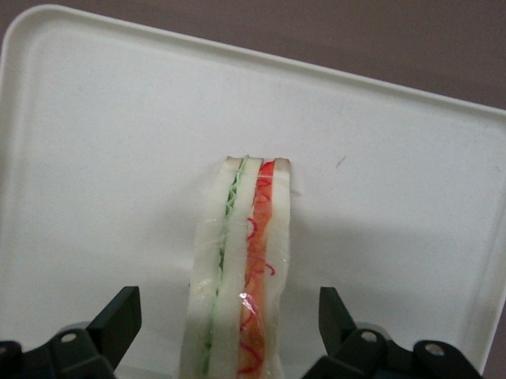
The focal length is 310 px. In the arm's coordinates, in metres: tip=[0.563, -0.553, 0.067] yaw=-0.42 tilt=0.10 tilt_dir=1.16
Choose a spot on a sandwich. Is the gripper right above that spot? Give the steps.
Sandwich: pixel (241, 269)
Where the gripper would land: (232, 291)
Offset right in the image ≈ 0.005 m
Offset up in the image ≈ 0.018 m
Image right, in the arm's axes = (cos(yaw), sin(yaw)) = (cos(-0.42), sin(-0.42)) = (0.913, -0.408)
Image up, in the arm's axes = (-sin(yaw), cos(yaw)) = (0.408, 0.913)
Move = offset right · image right + offset up · image up = 0.005 · (0.913, -0.408) + 0.018 · (0.408, 0.913) = (0.012, 0.014) m
Target = tip + move = (0.563, -0.553) + (0.012, 0.014) = (0.575, -0.539) m
Length of the move = √(0.012² + 0.014²) = 0.018 m
Lined up (within 0.02 m)? 0.018 < 0.02, so yes
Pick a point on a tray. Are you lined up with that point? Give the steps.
Tray: pixel (119, 158)
Where the gripper would land: (232, 291)
Offset right in the image ≈ -0.086 m
Offset up in the image ≈ 0.074 m
Image right, in the arm's axes = (cos(yaw), sin(yaw)) = (cos(-0.42), sin(-0.42)) = (0.913, -0.408)
Image up, in the arm's axes = (-sin(yaw), cos(yaw)) = (0.408, 0.913)
Move = offset right · image right + offset up · image up = -0.086 · (0.913, -0.408) + 0.074 · (0.408, 0.913) = (-0.048, 0.103) m
Target = tip + move = (0.563, -0.553) + (-0.048, 0.103) = (0.515, -0.450) m
Length of the move = √((-0.048)² + 0.103²) = 0.114 m
Lined up (within 0.02 m)? 0.114 ≥ 0.02, so no
